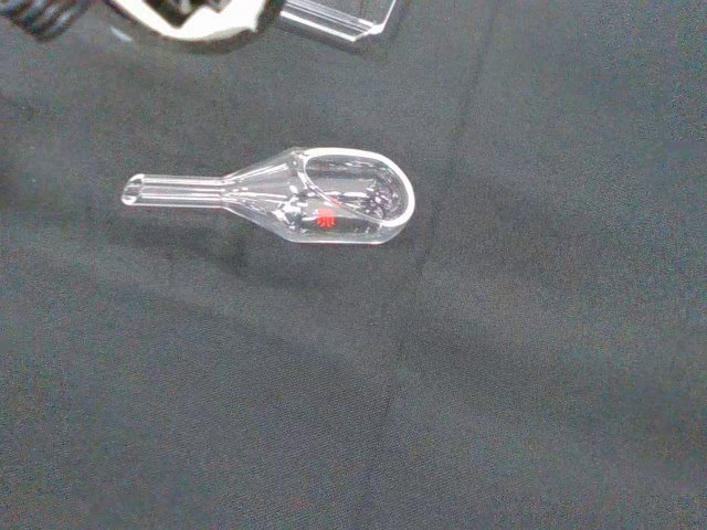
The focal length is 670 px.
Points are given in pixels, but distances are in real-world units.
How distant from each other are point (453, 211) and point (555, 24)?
14.2 centimetres

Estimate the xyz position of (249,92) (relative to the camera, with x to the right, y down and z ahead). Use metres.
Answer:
(-0.047, -0.076, 0.295)

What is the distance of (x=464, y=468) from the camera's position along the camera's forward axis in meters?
0.23

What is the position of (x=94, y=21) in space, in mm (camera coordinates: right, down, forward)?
(-115, -108, 299)

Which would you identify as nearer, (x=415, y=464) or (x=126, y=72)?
(x=415, y=464)

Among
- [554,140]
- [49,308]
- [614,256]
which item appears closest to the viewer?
[49,308]

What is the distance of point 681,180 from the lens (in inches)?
12.38

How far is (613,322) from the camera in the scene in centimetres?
26.7

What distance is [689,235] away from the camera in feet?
0.98

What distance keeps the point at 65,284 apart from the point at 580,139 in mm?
230

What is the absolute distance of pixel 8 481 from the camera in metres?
0.20

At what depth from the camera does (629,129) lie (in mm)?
325

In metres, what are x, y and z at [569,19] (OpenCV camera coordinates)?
(0.112, -0.131, 0.360)

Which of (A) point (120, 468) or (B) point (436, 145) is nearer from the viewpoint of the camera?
(A) point (120, 468)

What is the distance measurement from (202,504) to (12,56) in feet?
0.66

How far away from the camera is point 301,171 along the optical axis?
0.25 m

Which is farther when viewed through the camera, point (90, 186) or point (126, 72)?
point (126, 72)

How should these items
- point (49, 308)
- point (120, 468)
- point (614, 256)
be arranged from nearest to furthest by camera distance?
1. point (120, 468)
2. point (49, 308)
3. point (614, 256)

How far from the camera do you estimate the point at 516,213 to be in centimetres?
28.7

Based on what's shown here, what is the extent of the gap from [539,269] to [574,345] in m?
0.03

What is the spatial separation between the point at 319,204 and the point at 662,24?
0.24m

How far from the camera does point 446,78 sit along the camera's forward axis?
12.63 inches

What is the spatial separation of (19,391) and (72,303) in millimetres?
33
